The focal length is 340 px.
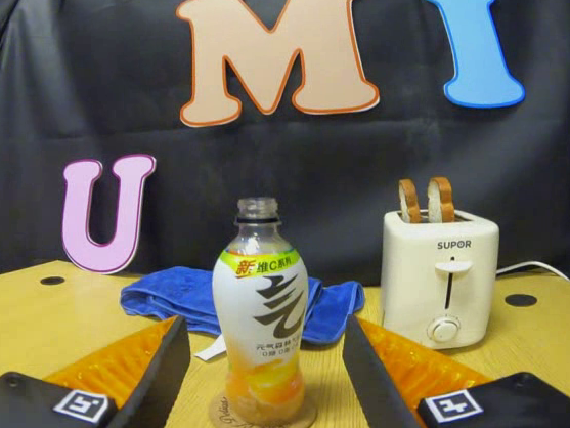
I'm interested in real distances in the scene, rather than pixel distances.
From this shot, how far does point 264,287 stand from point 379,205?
1.354ft

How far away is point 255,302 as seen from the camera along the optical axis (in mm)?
186

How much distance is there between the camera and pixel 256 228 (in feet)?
0.634

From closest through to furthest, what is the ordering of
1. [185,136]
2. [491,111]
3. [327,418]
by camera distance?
[327,418] → [491,111] → [185,136]

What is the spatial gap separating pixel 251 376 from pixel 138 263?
559 mm

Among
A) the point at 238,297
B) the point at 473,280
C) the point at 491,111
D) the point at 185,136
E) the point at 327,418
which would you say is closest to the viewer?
the point at 238,297

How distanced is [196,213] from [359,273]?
1.114 feet

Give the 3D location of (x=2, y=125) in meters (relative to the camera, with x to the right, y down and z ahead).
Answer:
(-0.913, -0.295, 0.726)

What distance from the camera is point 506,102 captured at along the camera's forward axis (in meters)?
0.454

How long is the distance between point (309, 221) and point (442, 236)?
310 mm

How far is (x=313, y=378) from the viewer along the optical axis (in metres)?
0.310

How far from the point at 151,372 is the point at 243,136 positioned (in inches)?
21.22

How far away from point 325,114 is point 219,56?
0.820 feet

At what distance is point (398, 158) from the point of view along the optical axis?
0.529 m

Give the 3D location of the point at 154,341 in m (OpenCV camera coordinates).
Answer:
(-0.054, 0.063, 0.122)

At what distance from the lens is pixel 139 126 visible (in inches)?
24.68

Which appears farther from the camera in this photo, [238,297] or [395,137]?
[395,137]

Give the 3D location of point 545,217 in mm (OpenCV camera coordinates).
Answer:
(488, 23, 472)

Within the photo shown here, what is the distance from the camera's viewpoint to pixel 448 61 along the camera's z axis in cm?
46.9

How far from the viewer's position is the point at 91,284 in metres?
0.587

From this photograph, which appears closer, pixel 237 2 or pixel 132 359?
pixel 132 359

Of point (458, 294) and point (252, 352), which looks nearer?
point (252, 352)

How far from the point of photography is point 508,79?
17.43 inches
